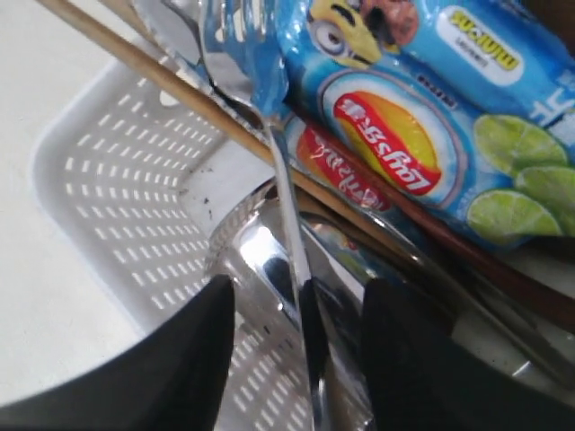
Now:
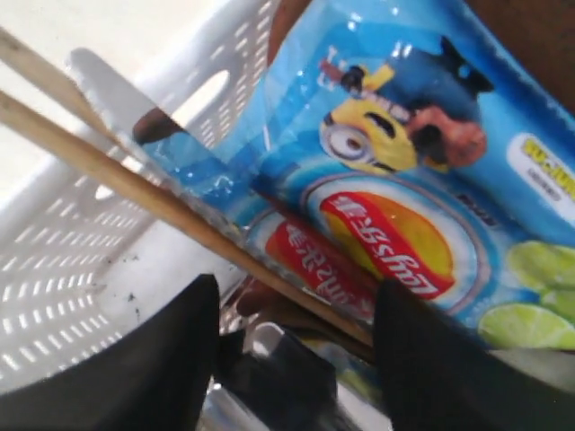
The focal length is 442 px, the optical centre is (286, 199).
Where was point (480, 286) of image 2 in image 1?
[462, 175]
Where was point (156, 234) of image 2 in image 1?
[228, 152]
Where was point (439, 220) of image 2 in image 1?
[415, 109]
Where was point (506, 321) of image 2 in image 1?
[489, 210]
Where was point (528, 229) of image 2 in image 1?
[473, 102]
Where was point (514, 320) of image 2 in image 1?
[495, 208]
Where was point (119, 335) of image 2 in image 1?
[197, 229]
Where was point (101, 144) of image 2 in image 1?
[145, 48]
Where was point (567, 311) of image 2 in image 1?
[534, 192]
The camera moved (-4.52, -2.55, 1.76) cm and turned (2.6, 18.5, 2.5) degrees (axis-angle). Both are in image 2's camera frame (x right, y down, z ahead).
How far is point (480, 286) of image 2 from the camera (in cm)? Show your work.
In image 1: (462, 175)
Lens distortion: small
Without the rotation = (462, 175) rotated by (-2.6, -18.5, -2.5) degrees = (310, 192)
Disparity in x = 310 - 480 = -170 px
Pixels from centre = 310 - 286 = 24 px
Depth = (focal length * move right - pixels from centre * move ahead) / disparity = (442 * (-4.52) - 24 * 1.76) / (-170) = (-1997.84 - 42.24) / (-170) = -2040.08 / (-170) = 12.0 cm
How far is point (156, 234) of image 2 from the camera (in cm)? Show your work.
In image 1: (228, 152)
Lens distortion: small
Without the rotation = (228, 152) rotated by (-2.6, -18.5, -2.5) degrees = (69, 175)
Disparity in x = 69 - 156 = -87 px
Pixels from centre = 69 - 286 = -217 px
Depth = (focal length * move right - pixels from centre * move ahead) / disparity = (442 * (-4.52) - (-217) * 1.76) / (-87) = (-1997.84 - (-381.92)) / (-87) = -1615.92 / (-87) = 18.6 cm
